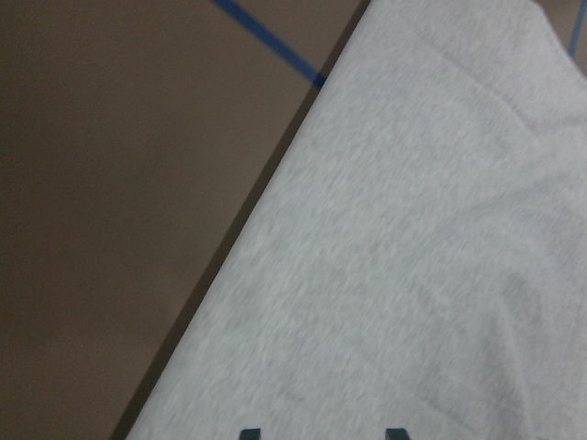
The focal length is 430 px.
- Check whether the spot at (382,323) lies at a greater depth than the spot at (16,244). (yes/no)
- Yes.
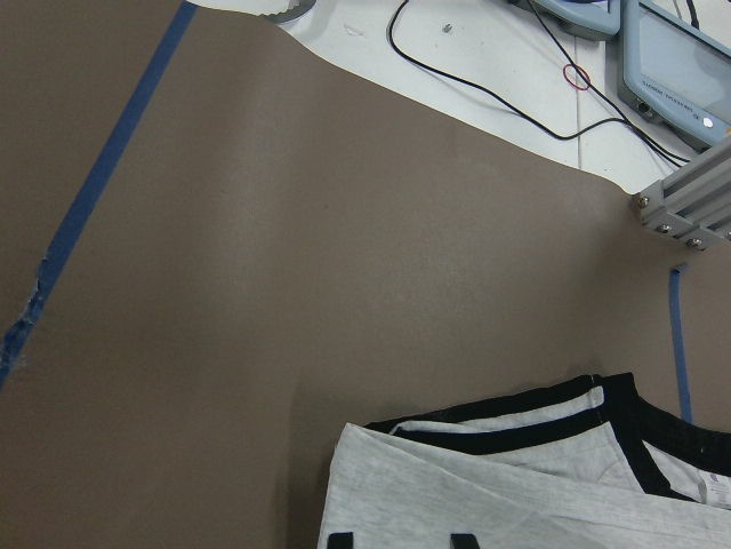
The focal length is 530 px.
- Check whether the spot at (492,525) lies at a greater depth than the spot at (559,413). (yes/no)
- No.
